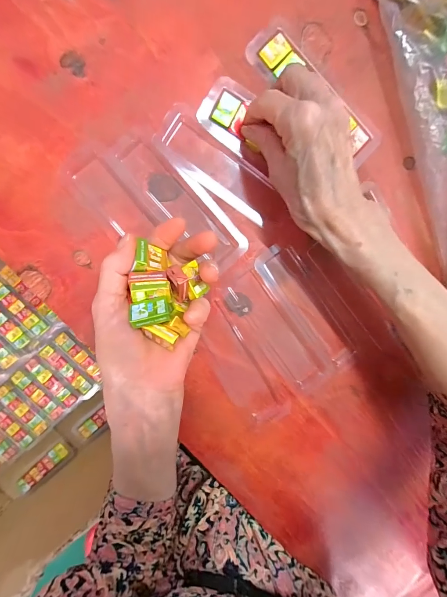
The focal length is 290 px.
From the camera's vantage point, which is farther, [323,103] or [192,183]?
[192,183]

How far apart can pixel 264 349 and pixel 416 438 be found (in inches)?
7.54

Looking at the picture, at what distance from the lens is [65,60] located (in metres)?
0.237

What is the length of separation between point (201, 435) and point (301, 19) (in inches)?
15.37

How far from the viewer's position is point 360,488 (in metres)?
0.311

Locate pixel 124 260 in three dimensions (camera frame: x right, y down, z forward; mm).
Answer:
(-66, -25, 193)

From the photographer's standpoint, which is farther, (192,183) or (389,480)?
(389,480)

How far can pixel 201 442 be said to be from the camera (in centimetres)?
28.6

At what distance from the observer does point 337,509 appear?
1.018ft

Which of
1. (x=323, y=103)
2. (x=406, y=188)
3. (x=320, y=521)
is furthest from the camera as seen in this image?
(x=320, y=521)

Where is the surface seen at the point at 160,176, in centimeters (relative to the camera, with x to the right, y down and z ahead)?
(-5.5, -10.7, 25.5)

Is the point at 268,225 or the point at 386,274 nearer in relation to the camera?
the point at 386,274

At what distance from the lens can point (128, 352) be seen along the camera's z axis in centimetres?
19.1

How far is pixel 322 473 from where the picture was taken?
304 mm

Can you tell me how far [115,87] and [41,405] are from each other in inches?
23.25

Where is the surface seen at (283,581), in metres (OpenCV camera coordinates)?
(0.058, 0.275, 0.282)

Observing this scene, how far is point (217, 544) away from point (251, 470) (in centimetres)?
7.9

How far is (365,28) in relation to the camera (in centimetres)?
26.3

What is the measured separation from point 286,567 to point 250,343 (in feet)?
0.761

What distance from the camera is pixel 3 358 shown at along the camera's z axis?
524 mm

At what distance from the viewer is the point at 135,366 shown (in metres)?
0.192

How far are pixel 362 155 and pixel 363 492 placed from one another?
0.343 meters

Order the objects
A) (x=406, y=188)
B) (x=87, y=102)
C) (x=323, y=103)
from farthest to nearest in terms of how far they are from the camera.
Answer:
(x=406, y=188), (x=87, y=102), (x=323, y=103)
